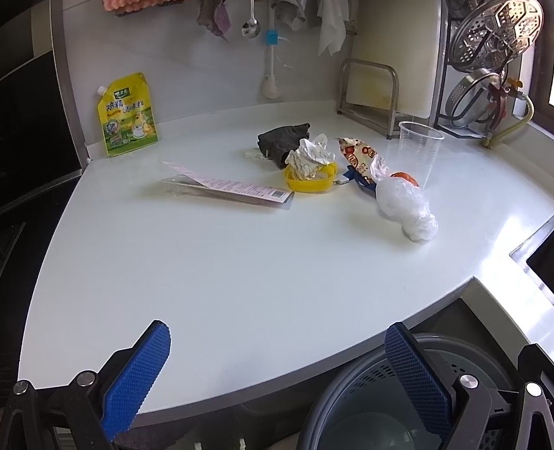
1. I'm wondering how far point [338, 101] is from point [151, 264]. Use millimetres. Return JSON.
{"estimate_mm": 659}
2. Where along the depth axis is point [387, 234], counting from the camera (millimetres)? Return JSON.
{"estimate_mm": 289}
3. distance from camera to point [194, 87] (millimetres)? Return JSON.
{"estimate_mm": 548}
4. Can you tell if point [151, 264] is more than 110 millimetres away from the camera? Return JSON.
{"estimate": true}
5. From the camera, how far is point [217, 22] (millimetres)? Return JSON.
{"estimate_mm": 406}
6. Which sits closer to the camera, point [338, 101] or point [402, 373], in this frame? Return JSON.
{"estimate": "point [402, 373]"}
